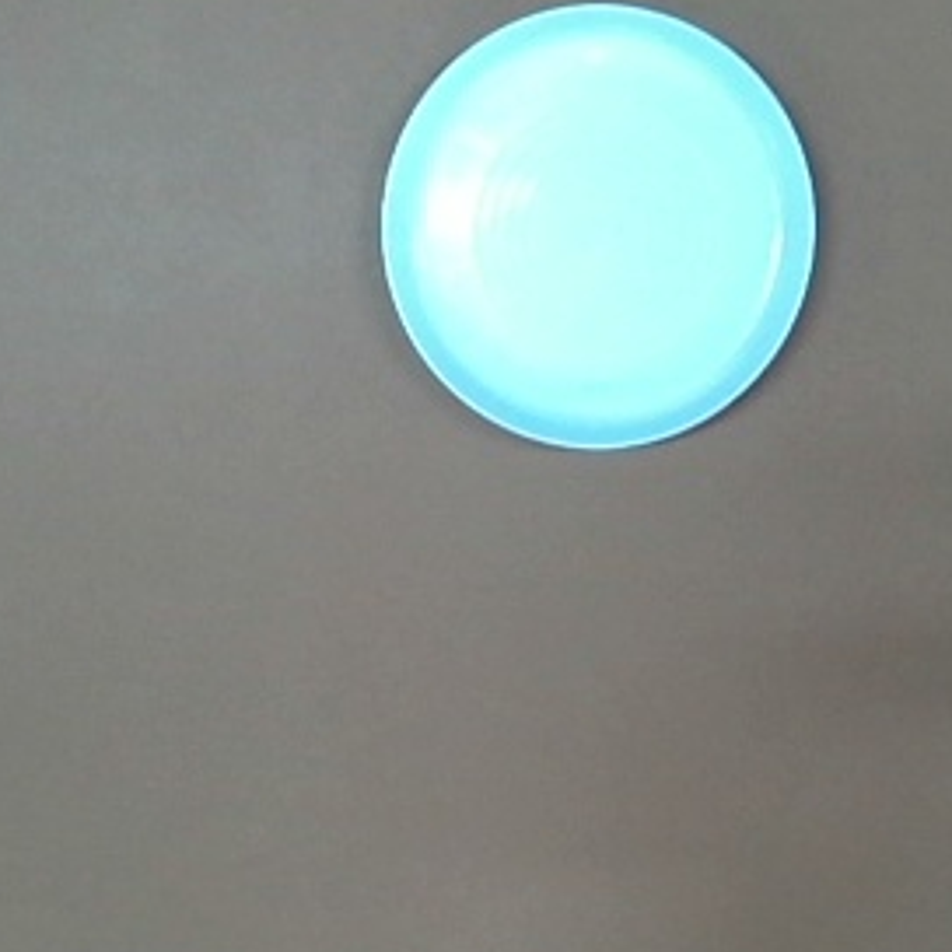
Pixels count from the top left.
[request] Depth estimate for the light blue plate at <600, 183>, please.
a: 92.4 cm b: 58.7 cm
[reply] b
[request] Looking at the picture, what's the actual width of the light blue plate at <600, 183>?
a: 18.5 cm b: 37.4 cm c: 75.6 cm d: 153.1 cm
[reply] a
